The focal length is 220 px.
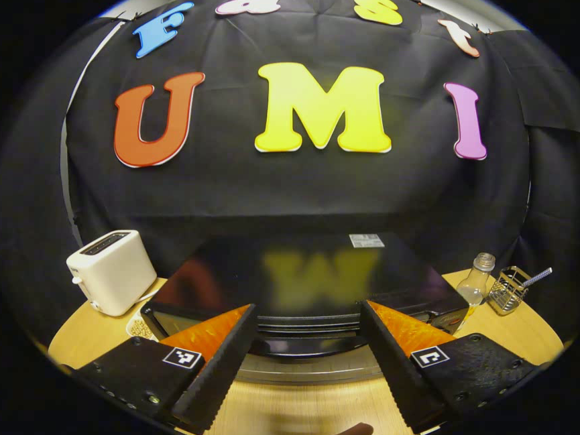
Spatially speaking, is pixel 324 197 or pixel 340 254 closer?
pixel 340 254

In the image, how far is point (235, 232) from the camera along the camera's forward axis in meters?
0.495

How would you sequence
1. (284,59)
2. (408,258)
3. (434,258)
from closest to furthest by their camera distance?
(408,258) → (284,59) → (434,258)

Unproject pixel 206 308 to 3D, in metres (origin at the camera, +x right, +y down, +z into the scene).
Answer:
(-0.075, 0.090, 0.162)

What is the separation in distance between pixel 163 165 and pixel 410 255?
56.1 centimetres

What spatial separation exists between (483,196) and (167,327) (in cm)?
79.7

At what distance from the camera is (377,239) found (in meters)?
0.293

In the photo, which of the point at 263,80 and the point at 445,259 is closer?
the point at 263,80

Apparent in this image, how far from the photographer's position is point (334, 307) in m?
0.160

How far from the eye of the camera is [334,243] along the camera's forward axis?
28.5cm

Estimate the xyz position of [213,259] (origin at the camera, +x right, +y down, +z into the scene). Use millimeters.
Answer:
(-98, 59, 256)

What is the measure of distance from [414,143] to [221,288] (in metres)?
0.535

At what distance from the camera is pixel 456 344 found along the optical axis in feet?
0.181

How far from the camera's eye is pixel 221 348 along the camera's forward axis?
0.271 ft

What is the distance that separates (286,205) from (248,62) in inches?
17.37

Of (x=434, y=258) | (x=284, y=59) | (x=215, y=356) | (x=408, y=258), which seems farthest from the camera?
(x=434, y=258)

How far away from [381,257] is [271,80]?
49.7 centimetres

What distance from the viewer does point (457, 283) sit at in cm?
38.8

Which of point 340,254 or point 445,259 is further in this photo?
point 445,259

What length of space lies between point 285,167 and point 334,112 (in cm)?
19.1

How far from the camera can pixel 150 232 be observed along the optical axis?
500mm

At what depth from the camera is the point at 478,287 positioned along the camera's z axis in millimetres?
209

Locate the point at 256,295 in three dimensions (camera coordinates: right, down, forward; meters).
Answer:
(-0.032, 0.080, 0.183)
